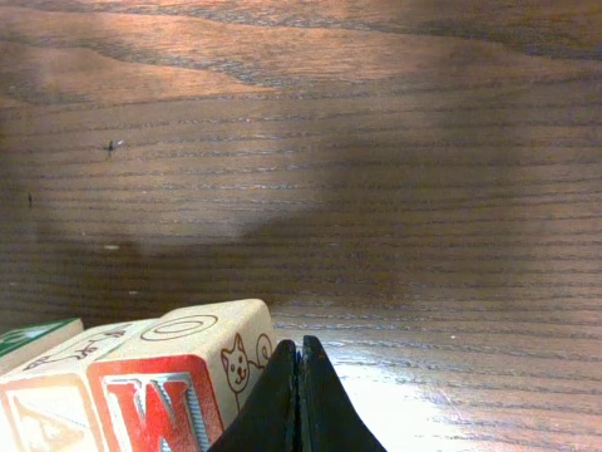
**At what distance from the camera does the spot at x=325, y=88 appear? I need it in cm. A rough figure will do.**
13 cm from the camera.

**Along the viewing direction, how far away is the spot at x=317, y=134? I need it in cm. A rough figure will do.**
I'd estimate 13 cm.

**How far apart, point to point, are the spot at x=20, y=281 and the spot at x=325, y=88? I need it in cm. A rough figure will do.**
~13 cm

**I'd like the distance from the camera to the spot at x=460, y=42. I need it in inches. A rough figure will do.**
5 in.

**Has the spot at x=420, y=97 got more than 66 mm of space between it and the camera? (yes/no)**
yes

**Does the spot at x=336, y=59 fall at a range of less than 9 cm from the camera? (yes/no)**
no

